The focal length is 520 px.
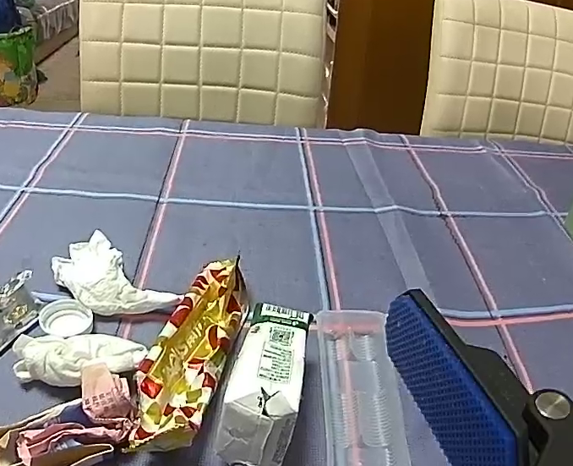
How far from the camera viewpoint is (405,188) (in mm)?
601

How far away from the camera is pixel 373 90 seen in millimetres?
2031

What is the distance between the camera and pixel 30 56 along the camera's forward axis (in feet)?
8.136

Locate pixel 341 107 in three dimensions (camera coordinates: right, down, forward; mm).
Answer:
(230, -497, 2067)

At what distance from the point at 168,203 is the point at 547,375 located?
39.2 centimetres

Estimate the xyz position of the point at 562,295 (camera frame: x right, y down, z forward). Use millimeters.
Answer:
(272, 69, 457)

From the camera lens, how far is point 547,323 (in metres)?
0.424

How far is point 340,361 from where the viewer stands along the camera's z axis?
369 mm

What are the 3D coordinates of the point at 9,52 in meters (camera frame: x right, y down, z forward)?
(-1.442, -0.937, 2.336)

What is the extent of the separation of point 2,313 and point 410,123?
6.563 feet

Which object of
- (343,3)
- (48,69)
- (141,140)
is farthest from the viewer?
(48,69)

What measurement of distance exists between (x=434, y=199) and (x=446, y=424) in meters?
0.513

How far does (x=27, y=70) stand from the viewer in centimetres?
248.9

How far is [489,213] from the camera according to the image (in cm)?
57.0

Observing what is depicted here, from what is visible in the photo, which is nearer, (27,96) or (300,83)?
(300,83)

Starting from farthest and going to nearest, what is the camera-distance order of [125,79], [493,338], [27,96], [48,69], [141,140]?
[48,69]
[27,96]
[125,79]
[141,140]
[493,338]

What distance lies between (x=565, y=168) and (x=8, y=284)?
2.401ft

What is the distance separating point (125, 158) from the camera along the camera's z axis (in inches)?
22.94

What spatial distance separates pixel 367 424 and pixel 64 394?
0.199 metres

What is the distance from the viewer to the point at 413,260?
48.3 centimetres

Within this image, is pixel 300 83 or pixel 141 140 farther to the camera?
pixel 300 83

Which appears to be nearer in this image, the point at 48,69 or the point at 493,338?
the point at 493,338

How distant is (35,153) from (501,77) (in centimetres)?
78.0
